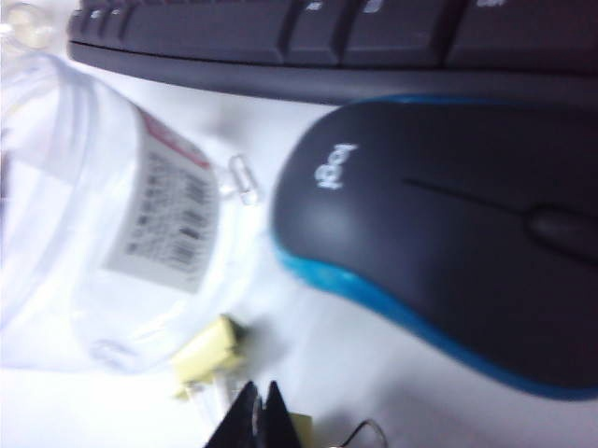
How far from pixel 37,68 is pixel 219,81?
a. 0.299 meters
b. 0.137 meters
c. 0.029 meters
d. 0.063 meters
d. 0.063 meters
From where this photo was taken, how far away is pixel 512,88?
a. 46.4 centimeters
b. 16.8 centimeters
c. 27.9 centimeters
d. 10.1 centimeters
d. 10.1 centimeters
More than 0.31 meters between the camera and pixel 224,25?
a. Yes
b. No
b. No
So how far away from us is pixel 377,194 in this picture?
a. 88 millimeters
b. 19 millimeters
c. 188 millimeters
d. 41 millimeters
a. 88 millimeters
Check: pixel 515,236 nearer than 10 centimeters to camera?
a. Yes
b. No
a. Yes
